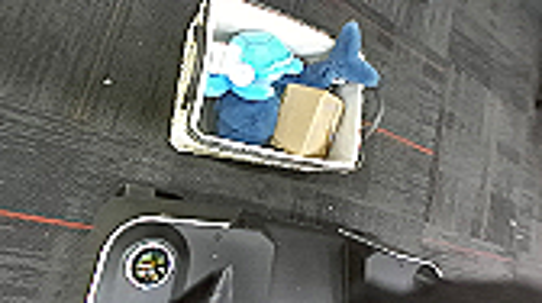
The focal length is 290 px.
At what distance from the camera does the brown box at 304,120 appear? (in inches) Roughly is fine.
around 23 in

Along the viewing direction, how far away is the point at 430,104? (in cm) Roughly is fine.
around 105 cm

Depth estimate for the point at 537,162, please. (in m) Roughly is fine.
around 1.39 m

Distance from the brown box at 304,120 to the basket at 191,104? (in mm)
around 220 mm

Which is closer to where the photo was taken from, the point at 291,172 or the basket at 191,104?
the basket at 191,104

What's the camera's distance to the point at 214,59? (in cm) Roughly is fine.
around 54 cm

